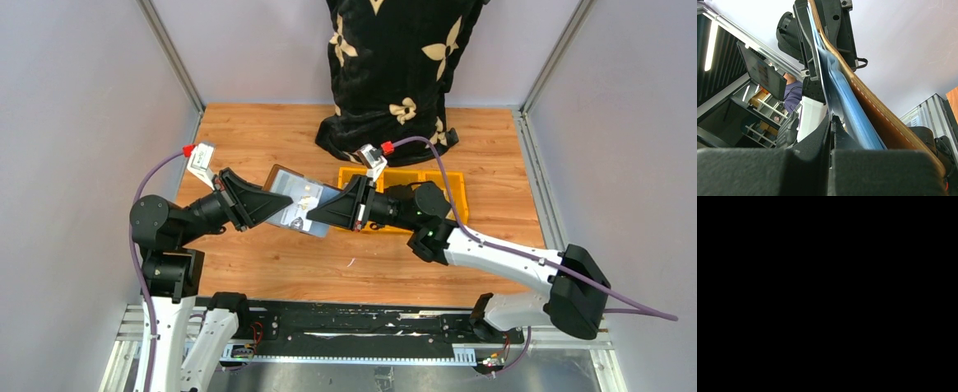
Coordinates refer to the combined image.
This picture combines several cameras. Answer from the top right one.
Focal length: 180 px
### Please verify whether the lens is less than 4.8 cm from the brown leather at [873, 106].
Nope

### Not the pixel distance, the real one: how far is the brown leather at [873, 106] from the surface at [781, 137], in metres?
0.746

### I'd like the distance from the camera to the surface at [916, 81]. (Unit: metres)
0.637

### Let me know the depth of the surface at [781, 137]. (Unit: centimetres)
79.9

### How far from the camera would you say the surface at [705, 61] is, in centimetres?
297.4

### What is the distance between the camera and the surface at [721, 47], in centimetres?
330.9

